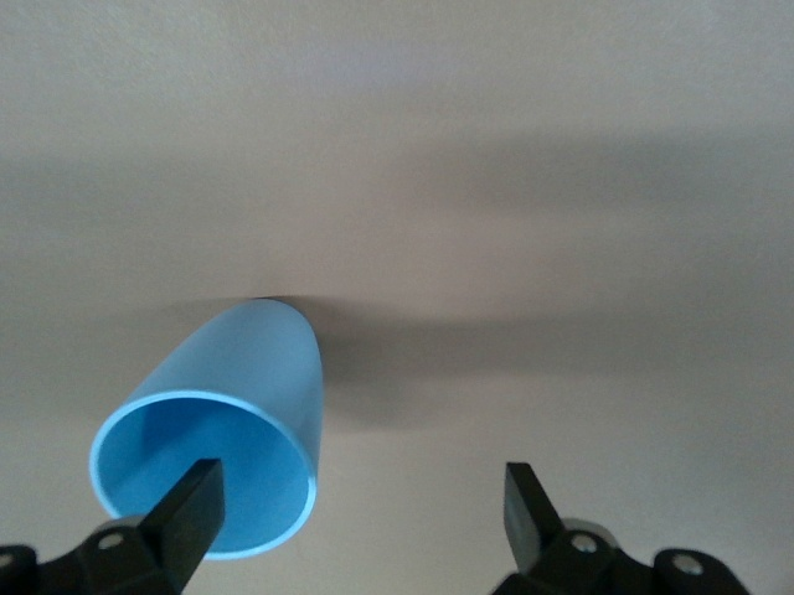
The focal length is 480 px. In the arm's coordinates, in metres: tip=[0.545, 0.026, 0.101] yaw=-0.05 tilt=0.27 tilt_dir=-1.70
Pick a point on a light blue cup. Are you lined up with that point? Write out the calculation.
Light blue cup: at (232, 397)
Where the gripper would land: (381, 337)
Error right in the picture ≈ -0.043 m
Error up in the picture ≈ 0.030 m (measured in the arm's xy plane; from this camera angle, the point appears below the landing spot)
Picture right, in the arm's axes = (cos(yaw), sin(yaw)) = (cos(-0.05), sin(-0.05)) = (0.999, -0.050)
Picture up, in the arm's axes = (-sin(yaw), cos(yaw)) = (0.050, 0.999)
Move = error right * picture right + error up * picture up = -0.043 * (0.999, -0.050) + 0.030 * (0.050, 0.999) = (-0.041, 0.032) m
New position = tip + move = (0.545, 0.026) + (-0.041, 0.032) = (0.504, 0.058) m
Distance to move = sqrt((-0.041)^2 + 0.032^2) = 0.052 m
Lined up (within 0.02 m)? 0.052 >= 0.02, so no
